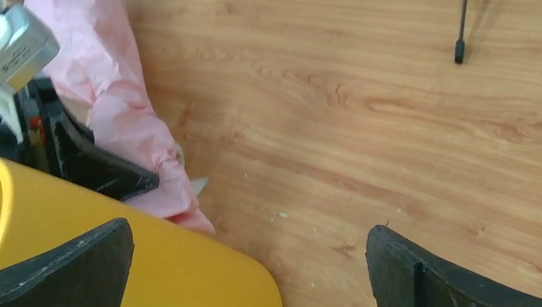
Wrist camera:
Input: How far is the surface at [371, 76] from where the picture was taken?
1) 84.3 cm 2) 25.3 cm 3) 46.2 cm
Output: 3)
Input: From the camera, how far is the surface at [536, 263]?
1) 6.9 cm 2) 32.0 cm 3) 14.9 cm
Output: 2)
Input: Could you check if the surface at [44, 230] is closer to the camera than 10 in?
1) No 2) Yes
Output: 2)
